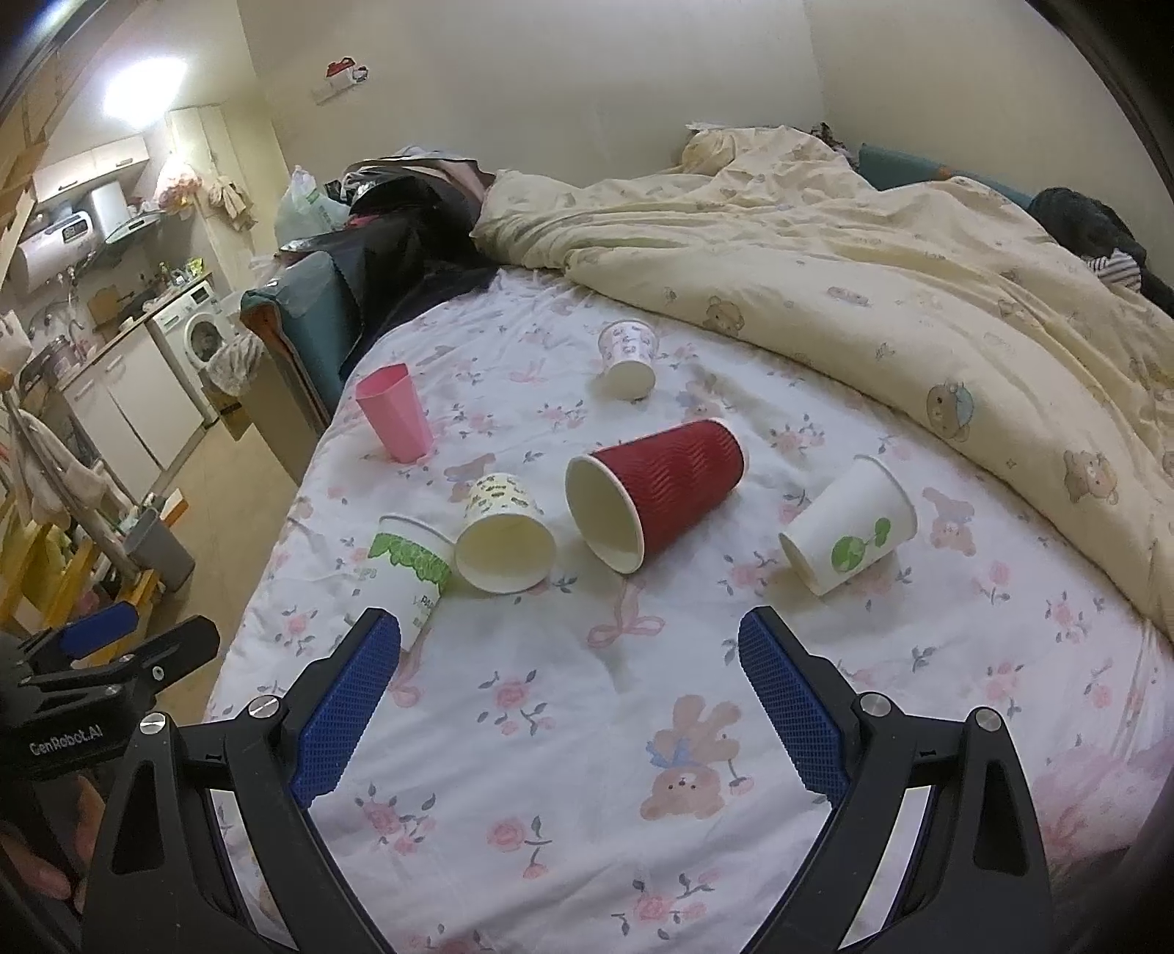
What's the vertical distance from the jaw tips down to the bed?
~6.0 in
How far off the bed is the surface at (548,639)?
~0.0 in
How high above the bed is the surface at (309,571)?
~0.7 in
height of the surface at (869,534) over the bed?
~2.0 in
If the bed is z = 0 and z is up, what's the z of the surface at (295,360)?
~4.5 in
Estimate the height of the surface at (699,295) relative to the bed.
~2.6 in
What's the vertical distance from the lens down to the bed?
~10.5 in
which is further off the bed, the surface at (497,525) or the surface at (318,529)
the surface at (497,525)
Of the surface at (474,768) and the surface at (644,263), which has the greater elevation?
the surface at (644,263)
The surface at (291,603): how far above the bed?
~0.7 in
